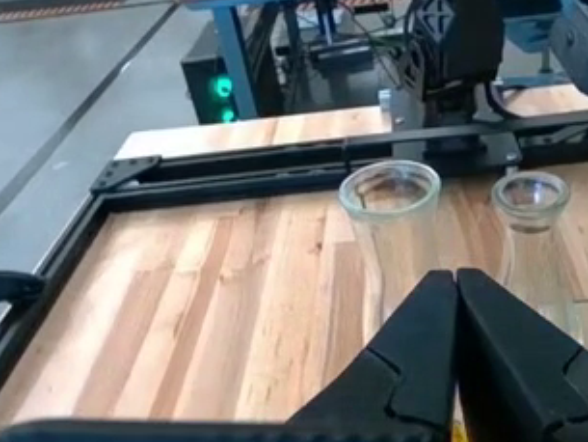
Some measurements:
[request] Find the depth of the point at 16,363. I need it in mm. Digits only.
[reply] 529
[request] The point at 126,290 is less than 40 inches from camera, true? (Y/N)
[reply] Y
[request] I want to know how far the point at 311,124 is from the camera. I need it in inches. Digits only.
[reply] 29.9
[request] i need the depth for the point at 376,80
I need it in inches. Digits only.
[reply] 104.2
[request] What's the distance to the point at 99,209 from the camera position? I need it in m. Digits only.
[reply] 0.677
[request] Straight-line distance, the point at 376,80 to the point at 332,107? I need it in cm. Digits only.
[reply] 29.0
